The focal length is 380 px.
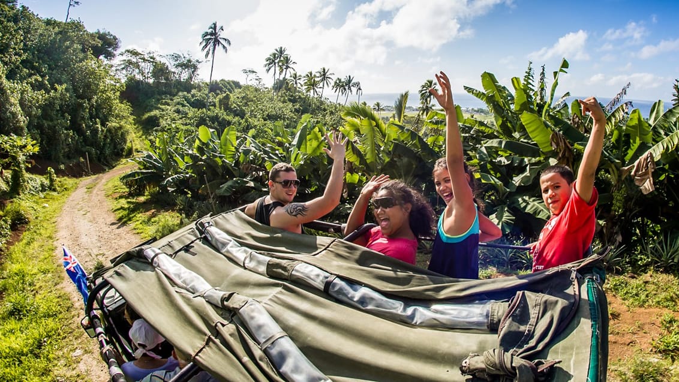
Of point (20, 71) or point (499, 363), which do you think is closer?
point (499, 363)

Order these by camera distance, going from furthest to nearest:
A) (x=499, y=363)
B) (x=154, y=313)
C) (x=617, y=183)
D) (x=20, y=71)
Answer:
(x=20, y=71)
(x=617, y=183)
(x=154, y=313)
(x=499, y=363)

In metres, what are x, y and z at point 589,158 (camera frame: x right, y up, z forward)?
(1.40, 0.18, 2.15)

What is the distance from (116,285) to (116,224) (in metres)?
9.03

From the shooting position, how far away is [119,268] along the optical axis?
2.95 metres

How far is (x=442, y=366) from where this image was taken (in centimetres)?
164

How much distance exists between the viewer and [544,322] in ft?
5.37

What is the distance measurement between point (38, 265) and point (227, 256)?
682cm

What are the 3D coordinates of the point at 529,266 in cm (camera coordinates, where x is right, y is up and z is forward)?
(292, -116, 591)

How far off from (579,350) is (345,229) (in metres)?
2.01

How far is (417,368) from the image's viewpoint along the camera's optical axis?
5.41 feet

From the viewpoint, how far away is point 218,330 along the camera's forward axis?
204 cm

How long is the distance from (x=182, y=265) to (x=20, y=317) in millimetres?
4273

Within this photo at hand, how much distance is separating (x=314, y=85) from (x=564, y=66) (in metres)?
51.4

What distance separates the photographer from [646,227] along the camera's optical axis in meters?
6.00

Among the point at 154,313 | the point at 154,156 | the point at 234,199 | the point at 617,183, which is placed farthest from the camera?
the point at 154,156

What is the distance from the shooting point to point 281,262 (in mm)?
2428

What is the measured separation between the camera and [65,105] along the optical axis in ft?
82.4

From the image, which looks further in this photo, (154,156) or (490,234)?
(154,156)

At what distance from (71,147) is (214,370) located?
1106 inches

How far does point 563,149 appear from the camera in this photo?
5461mm

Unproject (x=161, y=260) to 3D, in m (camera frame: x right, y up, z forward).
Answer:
(-1.35, -0.53, 2.92)

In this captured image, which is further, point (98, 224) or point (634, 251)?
point (98, 224)
